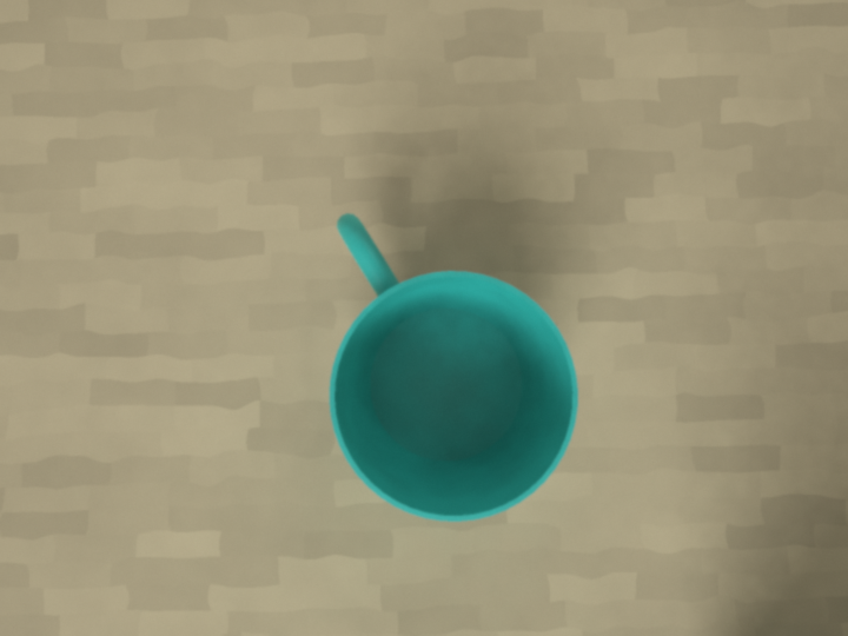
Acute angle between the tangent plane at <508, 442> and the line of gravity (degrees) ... 9
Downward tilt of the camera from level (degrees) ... 87
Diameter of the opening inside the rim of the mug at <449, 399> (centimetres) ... 8.4
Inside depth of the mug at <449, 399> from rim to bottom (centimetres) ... 8.0
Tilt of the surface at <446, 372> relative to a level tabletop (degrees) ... 0
